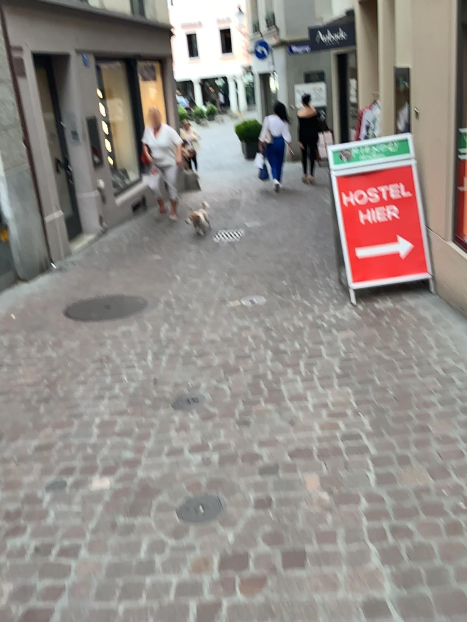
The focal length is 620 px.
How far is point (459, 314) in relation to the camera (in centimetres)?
408

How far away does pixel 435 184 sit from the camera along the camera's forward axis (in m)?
4.33

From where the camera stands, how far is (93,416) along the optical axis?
3.29 m

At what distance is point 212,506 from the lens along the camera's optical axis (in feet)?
8.07

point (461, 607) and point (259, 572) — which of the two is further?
point (259, 572)

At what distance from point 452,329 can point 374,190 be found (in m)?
1.34

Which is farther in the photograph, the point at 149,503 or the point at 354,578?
the point at 149,503

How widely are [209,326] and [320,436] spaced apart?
1772 millimetres

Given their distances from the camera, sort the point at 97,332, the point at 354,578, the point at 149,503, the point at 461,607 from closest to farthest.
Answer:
the point at 461,607
the point at 354,578
the point at 149,503
the point at 97,332

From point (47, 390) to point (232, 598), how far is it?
2.04 m

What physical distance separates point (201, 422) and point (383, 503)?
107 cm

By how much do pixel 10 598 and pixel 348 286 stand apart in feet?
10.8

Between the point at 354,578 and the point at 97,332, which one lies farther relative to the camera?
the point at 97,332

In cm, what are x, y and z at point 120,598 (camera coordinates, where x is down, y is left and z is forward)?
(93, 37, 204)

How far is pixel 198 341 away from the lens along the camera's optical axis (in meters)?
4.20

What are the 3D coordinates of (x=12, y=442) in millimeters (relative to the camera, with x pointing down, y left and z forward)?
(651, 1093, 3102)

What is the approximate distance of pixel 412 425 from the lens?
2818mm

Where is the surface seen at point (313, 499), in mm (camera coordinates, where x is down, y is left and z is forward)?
(727, -310, 2411)

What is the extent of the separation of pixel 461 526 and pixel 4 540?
1672 mm

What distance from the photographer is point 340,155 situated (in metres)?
4.71

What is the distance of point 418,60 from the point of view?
4141 mm

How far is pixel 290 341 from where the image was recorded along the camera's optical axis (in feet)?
13.2

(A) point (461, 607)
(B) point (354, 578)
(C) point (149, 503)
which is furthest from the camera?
(C) point (149, 503)
